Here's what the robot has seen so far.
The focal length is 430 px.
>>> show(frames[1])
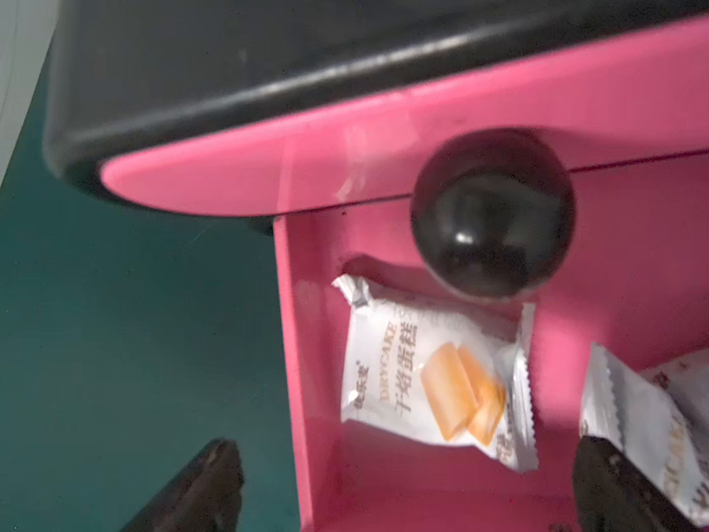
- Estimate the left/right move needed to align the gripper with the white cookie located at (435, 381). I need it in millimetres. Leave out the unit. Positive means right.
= +13
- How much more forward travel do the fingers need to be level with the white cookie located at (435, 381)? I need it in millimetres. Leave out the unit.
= 44
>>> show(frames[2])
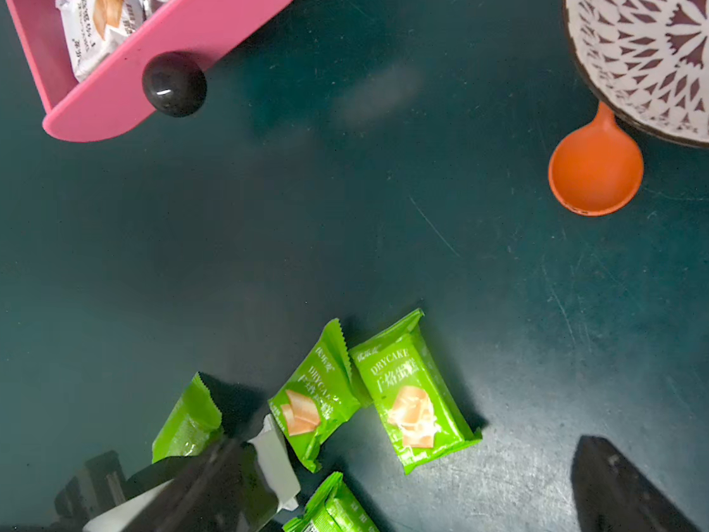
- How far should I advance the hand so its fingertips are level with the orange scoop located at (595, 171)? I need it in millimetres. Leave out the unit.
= 140
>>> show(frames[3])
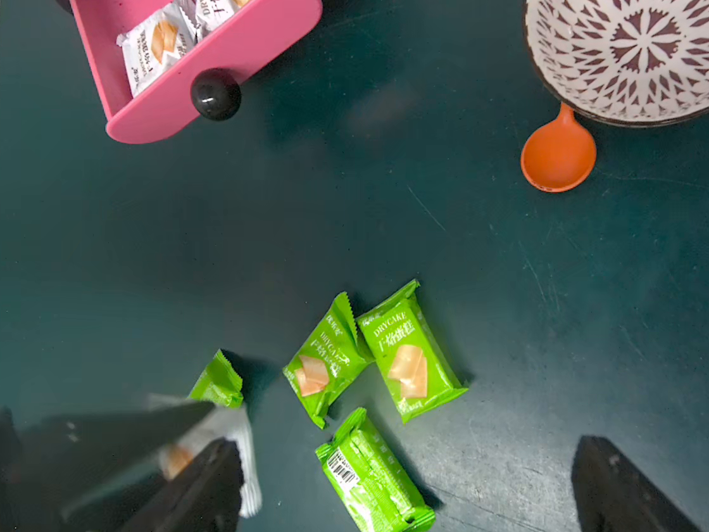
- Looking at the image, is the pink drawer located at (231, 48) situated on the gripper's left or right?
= left
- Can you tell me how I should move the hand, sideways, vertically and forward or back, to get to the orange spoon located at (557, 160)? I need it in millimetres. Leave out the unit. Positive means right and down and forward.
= [+97, -6, +188]
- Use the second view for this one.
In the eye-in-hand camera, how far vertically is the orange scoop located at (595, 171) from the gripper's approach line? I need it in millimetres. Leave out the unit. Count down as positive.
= -16
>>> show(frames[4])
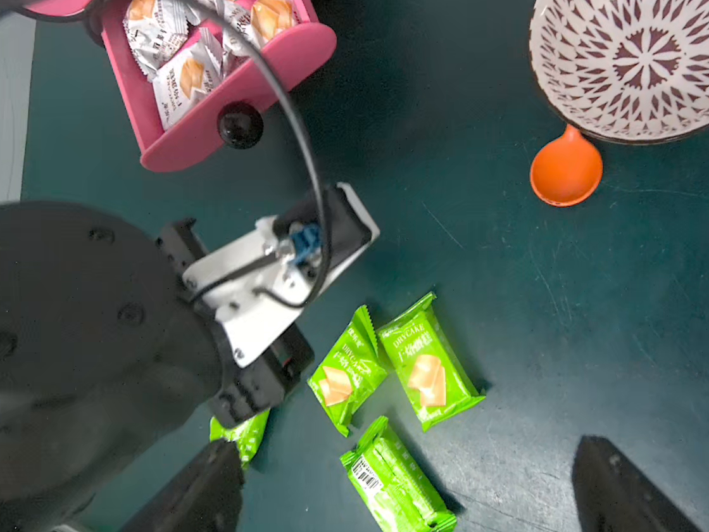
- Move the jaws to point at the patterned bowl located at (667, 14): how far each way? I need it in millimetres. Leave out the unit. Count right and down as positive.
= [+148, -81]
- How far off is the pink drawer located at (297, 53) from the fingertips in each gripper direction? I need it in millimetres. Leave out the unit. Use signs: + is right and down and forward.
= [-64, -59, +227]
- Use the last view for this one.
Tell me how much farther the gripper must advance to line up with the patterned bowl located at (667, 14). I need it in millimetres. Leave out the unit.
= 198
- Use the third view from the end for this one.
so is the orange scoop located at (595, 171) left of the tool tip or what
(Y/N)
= N.
